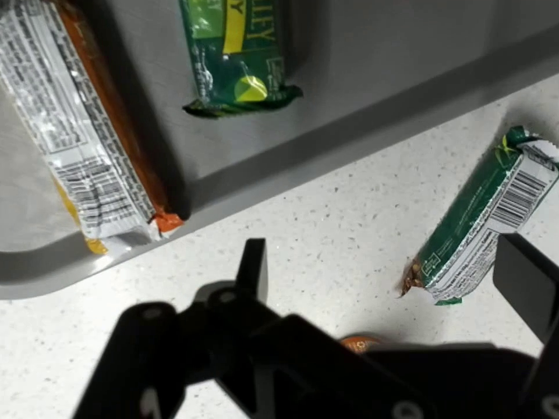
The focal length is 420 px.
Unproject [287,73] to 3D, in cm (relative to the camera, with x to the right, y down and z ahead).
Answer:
(0.4, -6.8, 21.1)

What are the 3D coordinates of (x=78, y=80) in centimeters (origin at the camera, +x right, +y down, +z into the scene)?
(-8.0, -5.2, 17.3)

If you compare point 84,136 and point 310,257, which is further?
point 310,257

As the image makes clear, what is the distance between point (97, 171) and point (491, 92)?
196mm

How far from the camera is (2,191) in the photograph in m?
0.22

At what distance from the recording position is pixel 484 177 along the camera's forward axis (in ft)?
0.80

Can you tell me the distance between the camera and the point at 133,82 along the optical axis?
0.20 meters

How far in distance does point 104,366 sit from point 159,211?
0.12 metres

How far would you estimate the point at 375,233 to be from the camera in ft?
0.88

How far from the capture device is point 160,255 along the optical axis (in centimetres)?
25.2

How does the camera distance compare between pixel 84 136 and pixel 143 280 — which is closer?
pixel 84 136

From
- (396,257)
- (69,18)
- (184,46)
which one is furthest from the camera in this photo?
(396,257)

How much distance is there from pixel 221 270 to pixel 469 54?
0.612ft

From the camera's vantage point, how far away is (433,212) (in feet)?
0.88

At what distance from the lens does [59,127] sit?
179 millimetres

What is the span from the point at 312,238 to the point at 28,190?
0.15 m

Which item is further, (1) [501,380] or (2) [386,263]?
(2) [386,263]

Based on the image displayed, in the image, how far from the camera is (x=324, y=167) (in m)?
0.22

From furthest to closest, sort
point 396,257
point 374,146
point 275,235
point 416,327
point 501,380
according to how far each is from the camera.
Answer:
point 416,327 → point 396,257 → point 275,235 → point 374,146 → point 501,380

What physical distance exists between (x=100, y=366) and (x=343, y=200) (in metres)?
0.18

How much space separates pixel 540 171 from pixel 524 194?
0.01 m

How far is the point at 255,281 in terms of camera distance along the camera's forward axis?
0.13 metres

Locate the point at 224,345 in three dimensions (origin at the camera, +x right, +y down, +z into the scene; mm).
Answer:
(-14, 34, 107)
